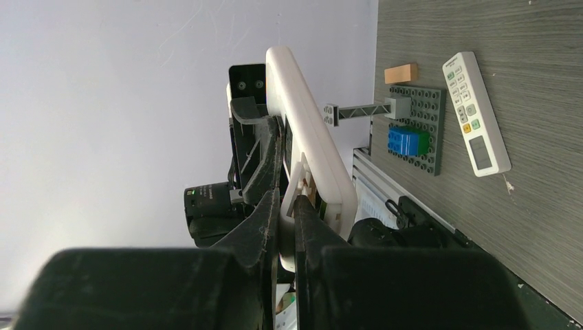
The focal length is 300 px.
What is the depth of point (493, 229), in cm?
36.5
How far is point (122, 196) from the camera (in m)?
0.64
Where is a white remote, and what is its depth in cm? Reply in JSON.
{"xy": [476, 118], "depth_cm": 34.3}
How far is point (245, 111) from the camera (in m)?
0.26
